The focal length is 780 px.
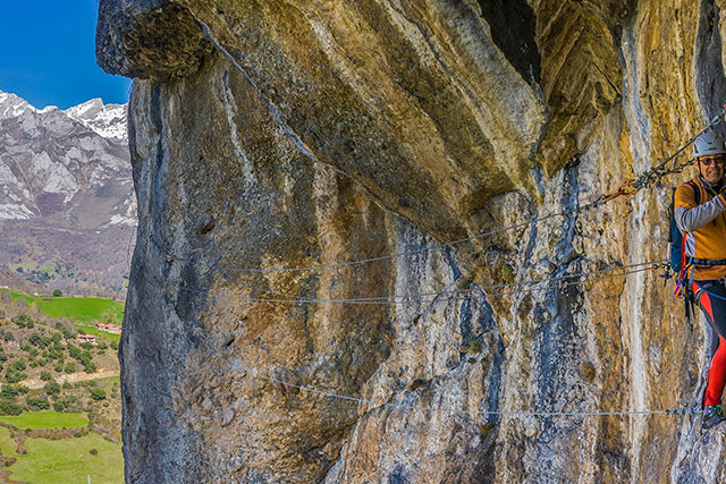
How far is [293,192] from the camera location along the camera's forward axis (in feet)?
34.3

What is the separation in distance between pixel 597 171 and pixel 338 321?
436 centimetres

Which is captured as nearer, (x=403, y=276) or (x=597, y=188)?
(x=597, y=188)

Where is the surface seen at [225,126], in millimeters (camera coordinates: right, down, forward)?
(-1844, -1557, 10770)

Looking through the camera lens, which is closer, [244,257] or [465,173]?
[465,173]

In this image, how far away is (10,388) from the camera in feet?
198

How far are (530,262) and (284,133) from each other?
4.14 meters

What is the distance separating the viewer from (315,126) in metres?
8.35

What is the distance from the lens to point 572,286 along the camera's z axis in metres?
7.45

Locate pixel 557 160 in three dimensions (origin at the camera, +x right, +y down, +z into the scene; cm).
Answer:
(191, -80, 754)

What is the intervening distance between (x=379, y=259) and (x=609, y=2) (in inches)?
183

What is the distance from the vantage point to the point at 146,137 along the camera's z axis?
11.9 metres

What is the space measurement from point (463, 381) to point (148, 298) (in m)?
5.33

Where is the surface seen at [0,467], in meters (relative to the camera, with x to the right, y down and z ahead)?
(-22.04, 13.83, 49.22)

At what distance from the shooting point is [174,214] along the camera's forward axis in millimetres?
11352

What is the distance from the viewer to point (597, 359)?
716 centimetres

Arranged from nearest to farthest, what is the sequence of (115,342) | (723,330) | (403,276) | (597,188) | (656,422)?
1. (723,330)
2. (656,422)
3. (597,188)
4. (403,276)
5. (115,342)

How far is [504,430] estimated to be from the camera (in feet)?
26.5

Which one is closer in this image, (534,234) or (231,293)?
(534,234)

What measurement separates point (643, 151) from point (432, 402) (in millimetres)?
4000

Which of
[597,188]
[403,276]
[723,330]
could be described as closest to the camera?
[723,330]

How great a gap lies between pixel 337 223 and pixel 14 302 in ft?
262

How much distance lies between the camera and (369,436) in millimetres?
9766
